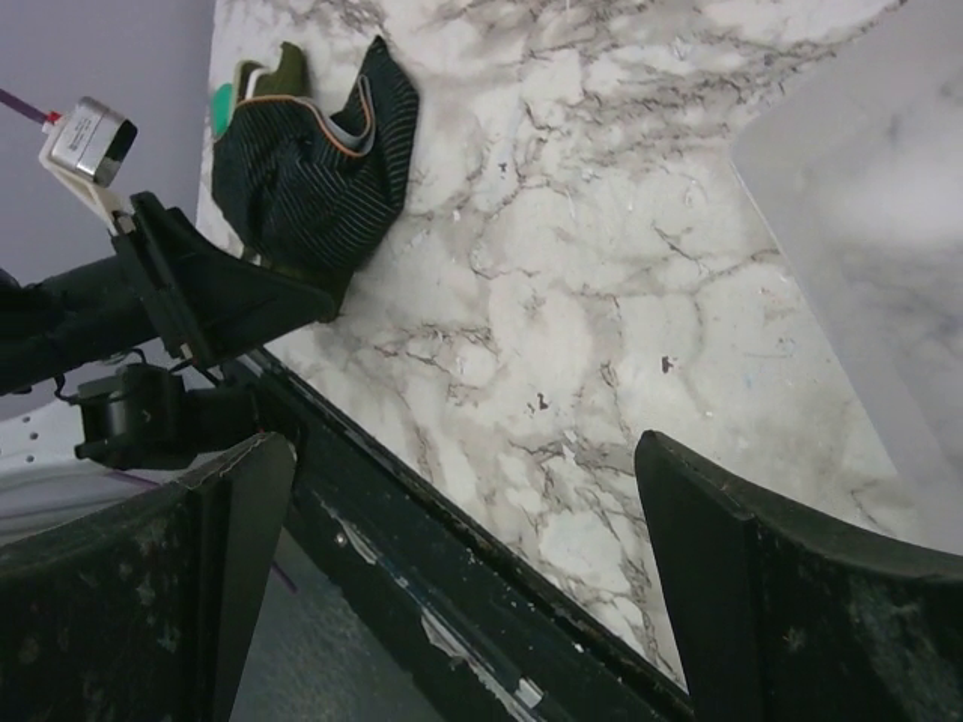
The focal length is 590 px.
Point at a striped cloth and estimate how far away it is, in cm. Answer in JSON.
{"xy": [309, 199], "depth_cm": 42.3}
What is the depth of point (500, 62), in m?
0.34
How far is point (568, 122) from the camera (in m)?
0.31
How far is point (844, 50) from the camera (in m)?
0.21
